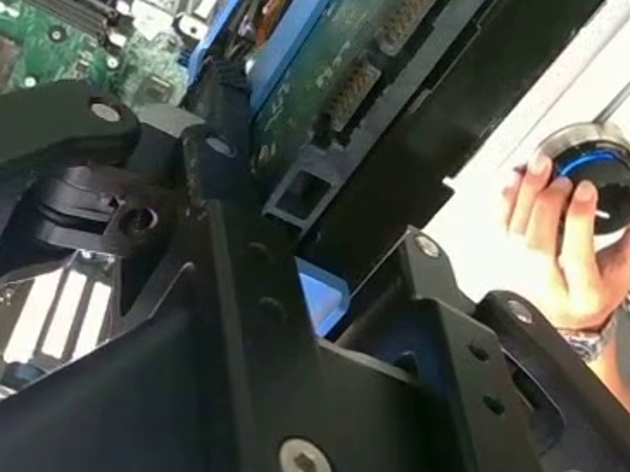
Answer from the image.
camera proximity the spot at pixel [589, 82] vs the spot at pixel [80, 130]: the spot at pixel [80, 130]
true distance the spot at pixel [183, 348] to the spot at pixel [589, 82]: 46.4 centimetres
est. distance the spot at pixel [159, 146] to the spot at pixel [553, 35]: 6.7 centimetres
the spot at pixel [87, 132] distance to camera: 9.7 centimetres
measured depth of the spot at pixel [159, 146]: 11.4 centimetres
